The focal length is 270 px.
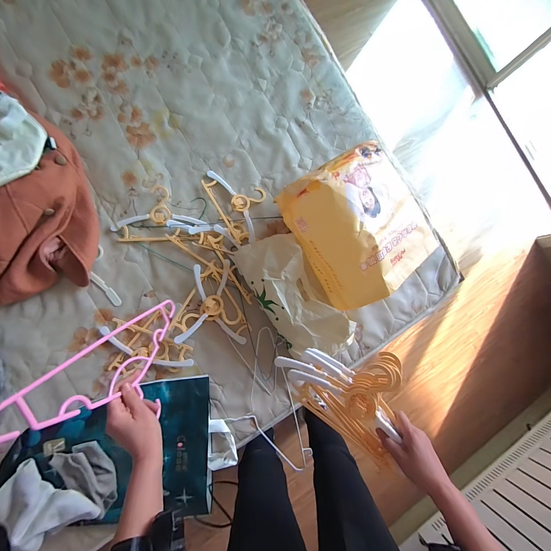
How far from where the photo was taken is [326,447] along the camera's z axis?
0.84 m

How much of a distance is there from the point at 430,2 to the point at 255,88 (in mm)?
1471

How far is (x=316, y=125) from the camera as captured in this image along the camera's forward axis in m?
0.90

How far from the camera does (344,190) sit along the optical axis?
662 millimetres

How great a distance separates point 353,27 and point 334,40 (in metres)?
0.11

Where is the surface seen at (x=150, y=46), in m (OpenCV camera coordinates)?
(-0.400, -0.731, 0.854)

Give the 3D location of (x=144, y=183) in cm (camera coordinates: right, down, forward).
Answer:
(-39.0, -27.2, 79.6)

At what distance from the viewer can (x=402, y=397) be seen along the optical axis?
53.69 inches

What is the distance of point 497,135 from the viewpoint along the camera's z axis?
1.47 m

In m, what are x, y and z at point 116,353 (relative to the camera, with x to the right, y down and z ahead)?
(-0.448, 0.221, 0.754)

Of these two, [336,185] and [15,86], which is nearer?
[336,185]

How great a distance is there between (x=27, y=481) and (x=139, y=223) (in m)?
0.65

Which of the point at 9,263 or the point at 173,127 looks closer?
the point at 9,263

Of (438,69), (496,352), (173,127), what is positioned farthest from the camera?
(438,69)

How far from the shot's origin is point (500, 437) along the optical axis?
136.1cm

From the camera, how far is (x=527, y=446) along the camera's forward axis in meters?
1.19

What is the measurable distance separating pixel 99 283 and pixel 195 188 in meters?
0.39

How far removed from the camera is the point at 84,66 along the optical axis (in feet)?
2.68

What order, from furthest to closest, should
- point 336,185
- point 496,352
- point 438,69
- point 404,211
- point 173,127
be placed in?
point 438,69, point 496,352, point 173,127, point 404,211, point 336,185

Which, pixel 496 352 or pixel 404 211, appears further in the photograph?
pixel 496 352

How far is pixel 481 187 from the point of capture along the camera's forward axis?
1.46m

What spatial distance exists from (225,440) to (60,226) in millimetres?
739

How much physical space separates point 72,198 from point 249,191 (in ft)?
1.60
